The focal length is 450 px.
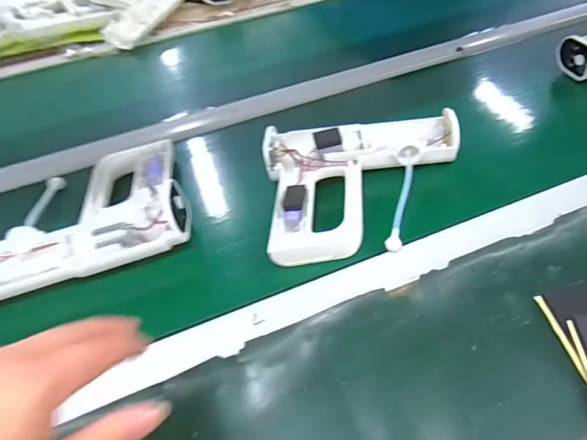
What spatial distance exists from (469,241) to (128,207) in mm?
361

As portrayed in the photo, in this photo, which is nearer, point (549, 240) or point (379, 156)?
point (549, 240)

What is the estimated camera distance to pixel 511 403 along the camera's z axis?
0.997 ft

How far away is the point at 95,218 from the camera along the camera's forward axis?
1.617 feet

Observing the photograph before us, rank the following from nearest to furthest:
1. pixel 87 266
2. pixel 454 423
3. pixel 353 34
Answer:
1. pixel 454 423
2. pixel 87 266
3. pixel 353 34

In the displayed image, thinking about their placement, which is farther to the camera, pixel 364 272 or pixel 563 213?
pixel 364 272

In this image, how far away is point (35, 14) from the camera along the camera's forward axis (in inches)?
36.21

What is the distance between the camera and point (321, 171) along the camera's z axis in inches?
19.18

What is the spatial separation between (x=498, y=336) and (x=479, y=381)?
0.043m

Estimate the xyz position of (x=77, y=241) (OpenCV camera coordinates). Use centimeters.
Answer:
(-20.1, 2.0, 45.8)

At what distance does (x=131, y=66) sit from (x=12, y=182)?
35.9cm

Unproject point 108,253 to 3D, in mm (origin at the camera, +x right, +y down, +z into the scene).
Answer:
(-173, 31, 456)

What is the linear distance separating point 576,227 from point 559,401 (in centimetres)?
17.2

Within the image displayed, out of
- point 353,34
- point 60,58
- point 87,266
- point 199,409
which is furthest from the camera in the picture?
point 353,34

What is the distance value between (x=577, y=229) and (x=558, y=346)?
126 millimetres

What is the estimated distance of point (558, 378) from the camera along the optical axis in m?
0.307

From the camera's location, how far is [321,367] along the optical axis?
34.4 centimetres

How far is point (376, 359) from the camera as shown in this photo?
34.3 cm

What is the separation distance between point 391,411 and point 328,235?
0.558 feet

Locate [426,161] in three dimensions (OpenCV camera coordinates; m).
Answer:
(0.148, -0.064, 0.482)

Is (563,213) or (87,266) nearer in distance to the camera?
(563,213)

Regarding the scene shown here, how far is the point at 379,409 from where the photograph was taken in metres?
0.318

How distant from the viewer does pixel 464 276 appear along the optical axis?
38.0 cm
